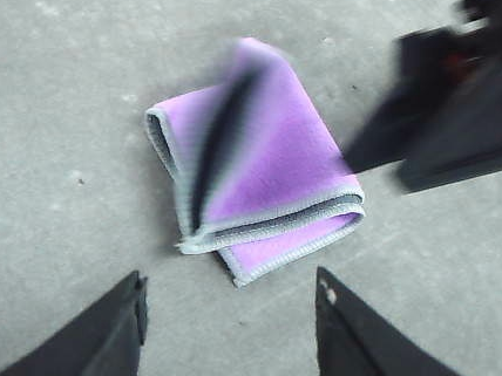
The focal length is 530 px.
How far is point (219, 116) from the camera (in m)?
0.342
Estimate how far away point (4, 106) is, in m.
0.327
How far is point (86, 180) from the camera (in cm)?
31.3
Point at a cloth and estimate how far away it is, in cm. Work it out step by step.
Pixel: (266, 192)
Endpoints: (196, 90), (294, 259)
Span in pixels = √((294 - 196)² + (259 - 90)²) = 195 px
Physical span ≈ 12.6 cm
Depth = focal length × physical span / span in pixels = 530 × 12.6 / 195 = 34.2 cm
